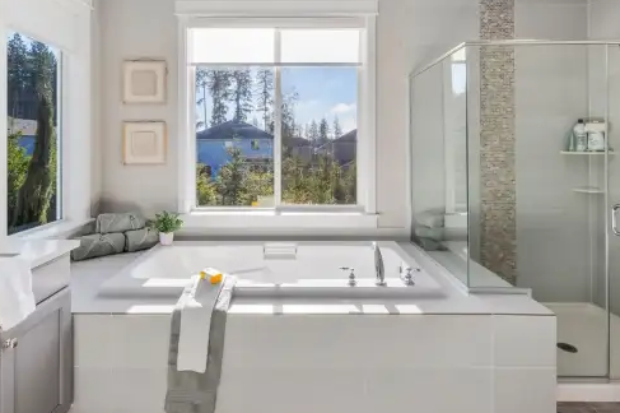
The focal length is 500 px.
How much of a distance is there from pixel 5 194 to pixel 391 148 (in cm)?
251

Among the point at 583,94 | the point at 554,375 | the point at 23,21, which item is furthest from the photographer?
the point at 583,94

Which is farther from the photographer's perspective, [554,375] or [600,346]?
[600,346]

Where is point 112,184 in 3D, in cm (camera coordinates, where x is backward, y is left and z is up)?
(-373, 148, 17)

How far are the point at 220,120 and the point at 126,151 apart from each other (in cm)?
73

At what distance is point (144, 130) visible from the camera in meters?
3.69

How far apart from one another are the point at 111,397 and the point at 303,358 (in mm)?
875

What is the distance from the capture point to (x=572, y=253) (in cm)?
346

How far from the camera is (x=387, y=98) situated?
374cm

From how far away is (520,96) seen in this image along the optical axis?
359cm

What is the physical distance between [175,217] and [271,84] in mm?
1233

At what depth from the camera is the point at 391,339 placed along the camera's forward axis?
229cm

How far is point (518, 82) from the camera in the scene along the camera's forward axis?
3.59 m

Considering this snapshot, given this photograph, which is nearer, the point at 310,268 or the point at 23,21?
the point at 23,21

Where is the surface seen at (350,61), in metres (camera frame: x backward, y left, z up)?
(-3.79, -0.31, 1.09)

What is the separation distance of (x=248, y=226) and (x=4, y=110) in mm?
1796

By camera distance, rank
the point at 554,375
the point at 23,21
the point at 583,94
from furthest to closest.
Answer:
the point at 583,94 → the point at 23,21 → the point at 554,375

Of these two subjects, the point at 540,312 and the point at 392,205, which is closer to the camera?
the point at 540,312

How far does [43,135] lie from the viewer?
322cm

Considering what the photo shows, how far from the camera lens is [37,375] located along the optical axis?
6.29ft

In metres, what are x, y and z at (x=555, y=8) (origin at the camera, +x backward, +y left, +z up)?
(-3.73, -1.81, 1.46)

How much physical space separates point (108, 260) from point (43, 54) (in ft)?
4.55

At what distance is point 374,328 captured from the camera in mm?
2297
